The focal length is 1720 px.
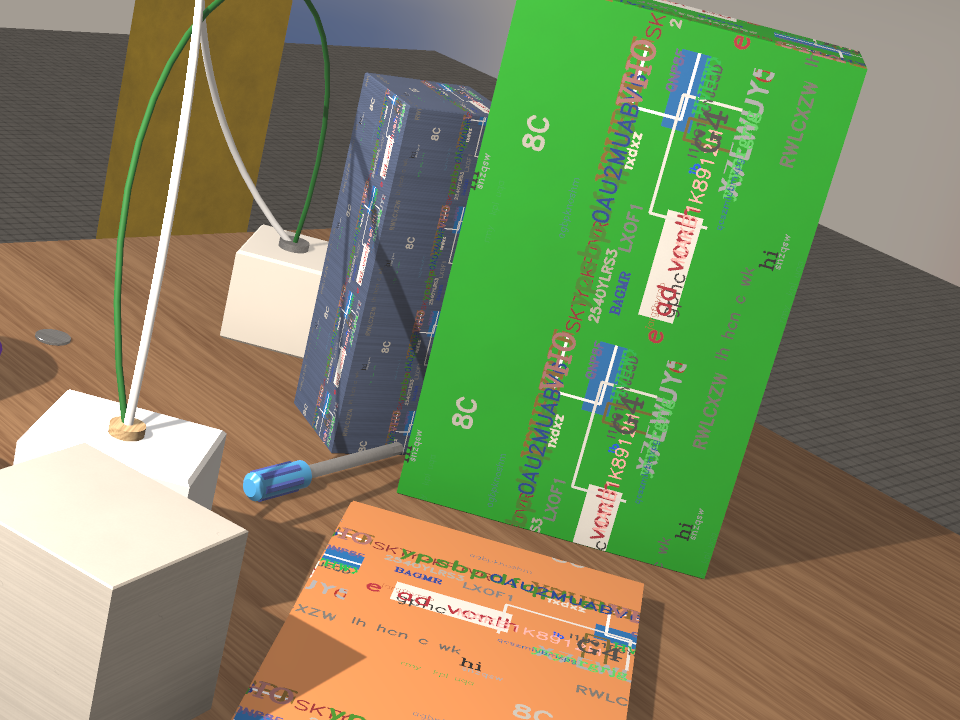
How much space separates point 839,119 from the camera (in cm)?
90.2

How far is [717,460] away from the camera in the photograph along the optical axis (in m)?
0.973

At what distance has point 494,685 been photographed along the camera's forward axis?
2.642ft

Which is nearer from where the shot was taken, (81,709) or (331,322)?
(81,709)

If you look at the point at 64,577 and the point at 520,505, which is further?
the point at 520,505

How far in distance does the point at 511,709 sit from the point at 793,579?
297 millimetres

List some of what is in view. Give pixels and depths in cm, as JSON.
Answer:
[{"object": "screwdriver", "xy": [303, 473], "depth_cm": 97.2}]

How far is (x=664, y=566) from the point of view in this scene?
99.9cm

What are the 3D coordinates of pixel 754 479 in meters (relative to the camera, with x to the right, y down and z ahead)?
(0.186, 0.081, 1.160)

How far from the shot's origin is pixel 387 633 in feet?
2.711

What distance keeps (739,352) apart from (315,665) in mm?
311

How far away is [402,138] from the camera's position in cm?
96.9

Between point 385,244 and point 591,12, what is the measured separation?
0.609 ft

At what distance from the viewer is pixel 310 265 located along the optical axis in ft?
3.782

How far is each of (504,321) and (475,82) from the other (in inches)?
235.07

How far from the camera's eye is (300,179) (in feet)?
16.284

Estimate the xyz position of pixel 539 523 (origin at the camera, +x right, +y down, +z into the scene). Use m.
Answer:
(0.035, 0.095, 1.001)

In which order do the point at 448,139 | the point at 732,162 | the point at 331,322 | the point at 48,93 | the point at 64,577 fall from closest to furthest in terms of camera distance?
1. the point at 64,577
2. the point at 732,162
3. the point at 448,139
4. the point at 331,322
5. the point at 48,93
